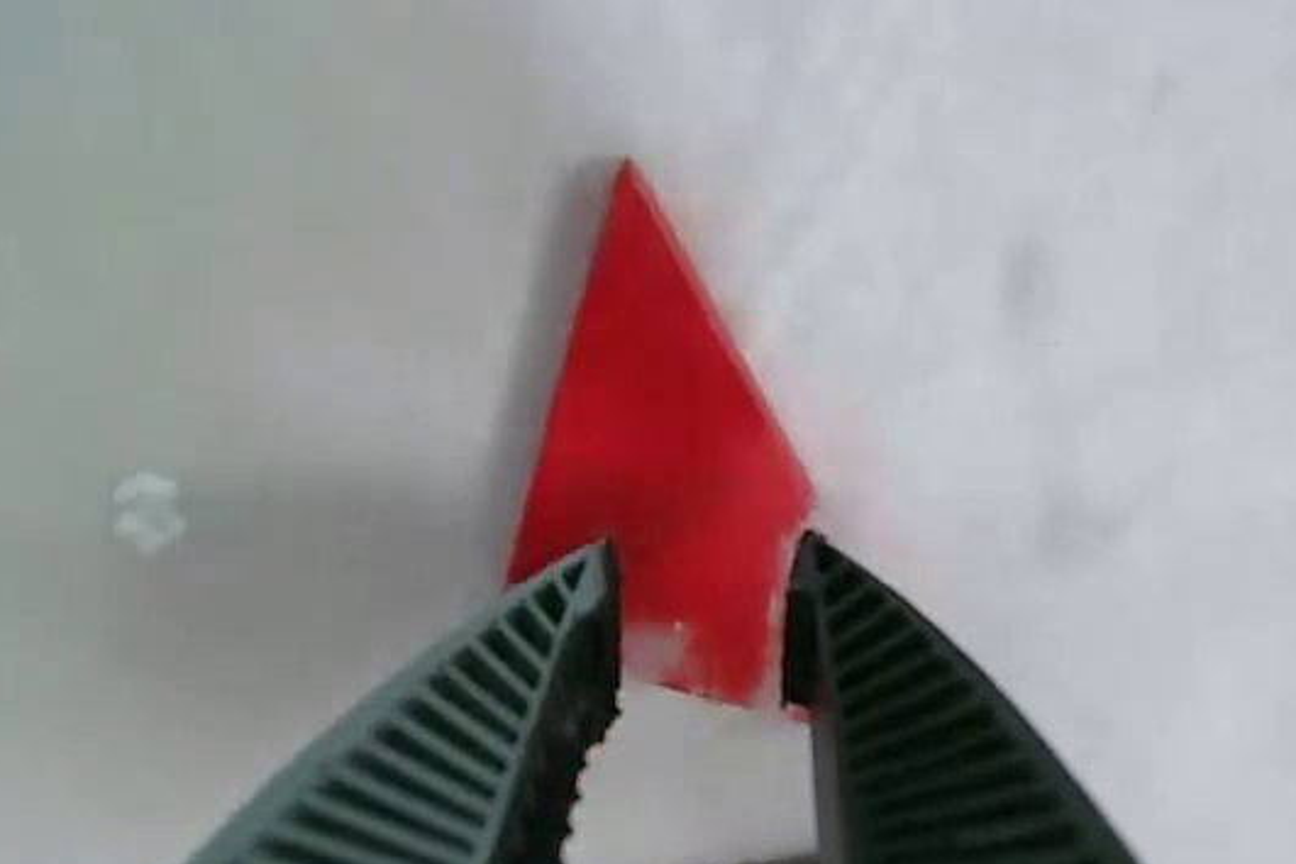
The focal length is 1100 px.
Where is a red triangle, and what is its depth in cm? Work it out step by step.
Position in the image: (645, 425)
Edges: (550, 402), (802, 461)
Span in the image = √((802 − 550)² + (461 − 402)²) = 259 px
Real span ≈ 3.4 cm
Distance = focal length × real span / span in the image = 1100 × 3.4 / 259 = 14.4 cm
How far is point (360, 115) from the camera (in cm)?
13.3
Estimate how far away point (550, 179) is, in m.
0.14
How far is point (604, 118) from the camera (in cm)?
13.2
